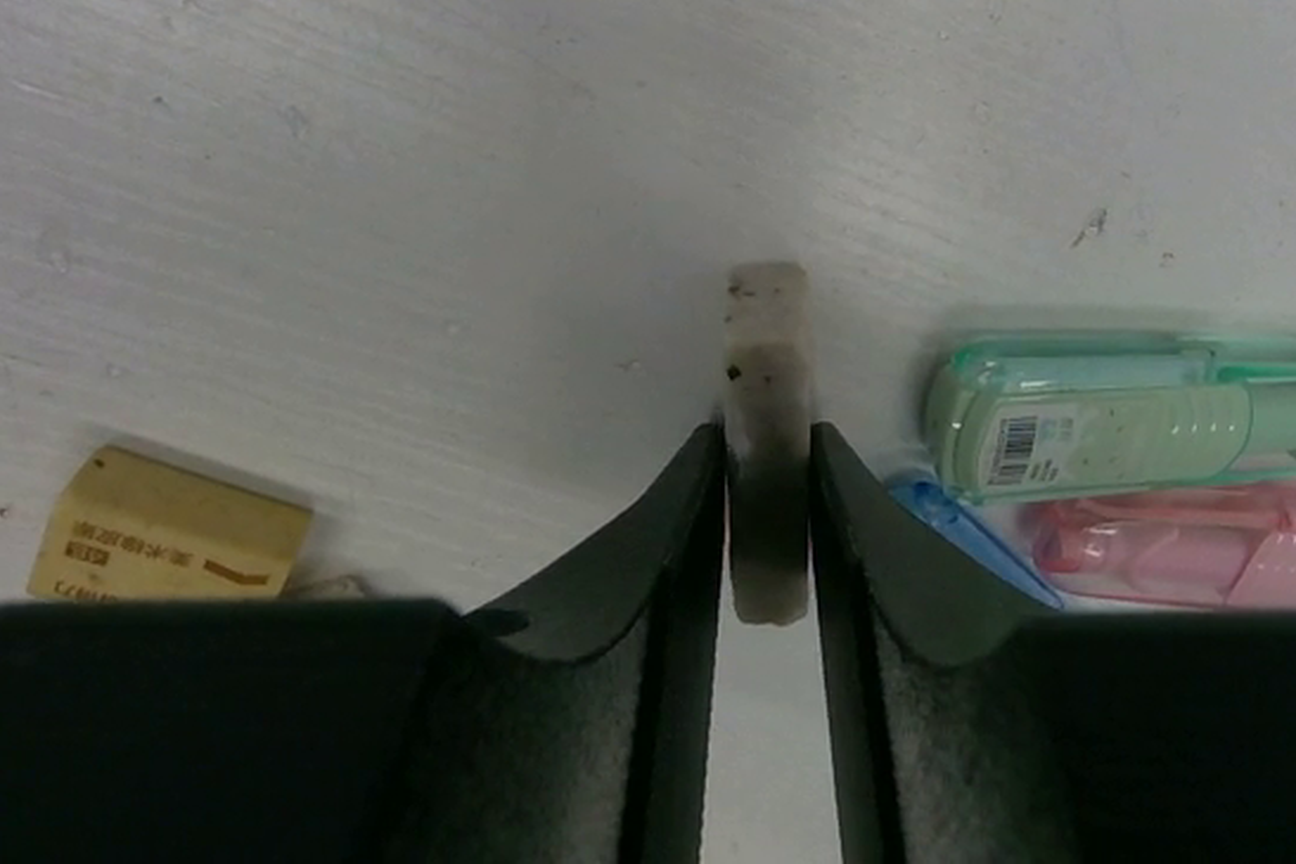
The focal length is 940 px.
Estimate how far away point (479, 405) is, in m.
0.14
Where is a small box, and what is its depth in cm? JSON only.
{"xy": [143, 531], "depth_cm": 13.3}
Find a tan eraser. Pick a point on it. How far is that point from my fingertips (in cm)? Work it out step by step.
Where the fingertips would meet: pixel (765, 422), depth ≈ 14.9 cm
Tan eraser: pixel (768, 342), depth ≈ 11.9 cm
Ahead = object depth - fingertip depth = 11.9 - 14.9 = -3.0 cm
Right of the fingertips ≈ 0.1 cm
Down from the fingertips ≈ -1.4 cm
Total distance = sqrt(ahead^2 + right^2 + down^2) = sqrt((-3.0)^2 + 0.1^2 + (-1.4)^2) = 3.3 cm
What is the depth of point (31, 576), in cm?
13.3
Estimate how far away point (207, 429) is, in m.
0.14
